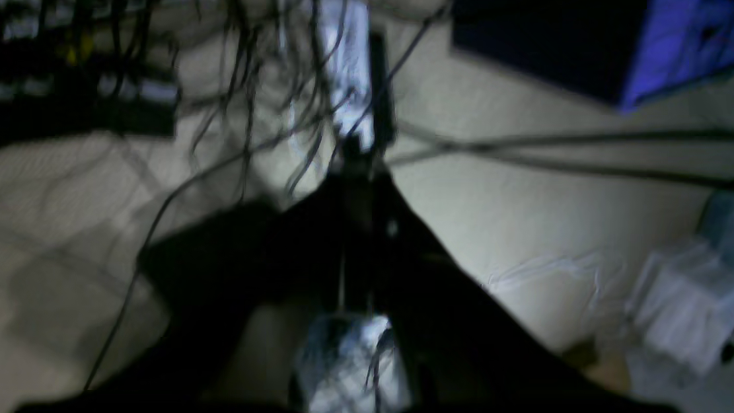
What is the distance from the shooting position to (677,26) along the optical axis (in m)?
0.131

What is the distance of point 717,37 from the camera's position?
0.141 m

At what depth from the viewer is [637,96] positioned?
0.460ft

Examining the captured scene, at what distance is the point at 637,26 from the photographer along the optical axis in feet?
0.424

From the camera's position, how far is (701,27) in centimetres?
13.6
